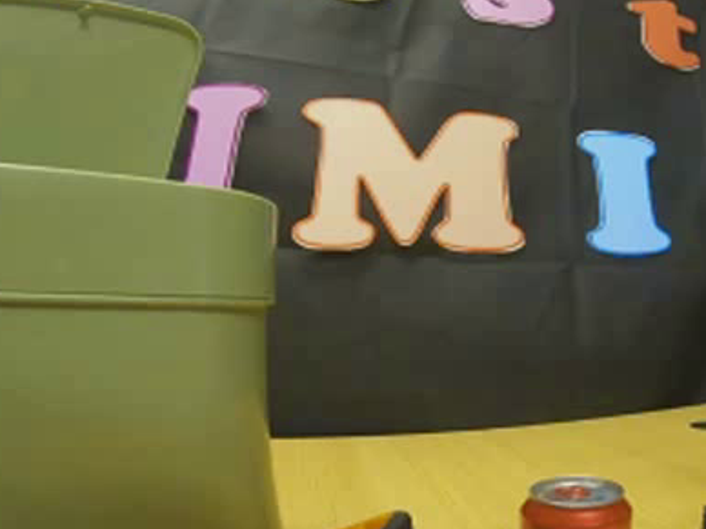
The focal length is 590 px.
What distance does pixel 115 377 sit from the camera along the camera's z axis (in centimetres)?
16.2

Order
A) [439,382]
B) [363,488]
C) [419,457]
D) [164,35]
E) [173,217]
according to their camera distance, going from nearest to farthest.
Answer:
[173,217] → [164,35] → [363,488] → [419,457] → [439,382]

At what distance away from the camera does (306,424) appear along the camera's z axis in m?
0.802

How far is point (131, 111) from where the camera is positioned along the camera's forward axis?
0.342 m

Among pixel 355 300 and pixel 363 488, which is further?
pixel 355 300

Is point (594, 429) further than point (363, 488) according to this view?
Yes

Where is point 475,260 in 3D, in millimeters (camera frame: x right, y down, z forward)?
(181, -6, 830)

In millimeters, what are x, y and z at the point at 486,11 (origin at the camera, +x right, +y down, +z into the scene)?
(197, -503, 889)

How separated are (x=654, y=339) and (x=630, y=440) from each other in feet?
0.869

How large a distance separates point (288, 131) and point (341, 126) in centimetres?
7.9

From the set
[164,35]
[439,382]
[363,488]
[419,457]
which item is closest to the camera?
[164,35]

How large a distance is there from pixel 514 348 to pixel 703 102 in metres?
0.657

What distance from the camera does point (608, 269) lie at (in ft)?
2.783

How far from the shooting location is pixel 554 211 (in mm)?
848

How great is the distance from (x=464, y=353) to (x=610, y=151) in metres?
0.457

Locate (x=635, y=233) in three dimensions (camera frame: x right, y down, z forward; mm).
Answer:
(463, -63, 858)

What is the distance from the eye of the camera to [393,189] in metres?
0.827

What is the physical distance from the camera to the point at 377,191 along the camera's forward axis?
82.5 cm

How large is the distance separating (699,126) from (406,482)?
0.875 metres

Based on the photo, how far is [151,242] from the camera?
0.543ft

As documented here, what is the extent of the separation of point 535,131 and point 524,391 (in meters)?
0.474

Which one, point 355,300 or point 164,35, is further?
point 355,300

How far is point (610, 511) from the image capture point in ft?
0.766
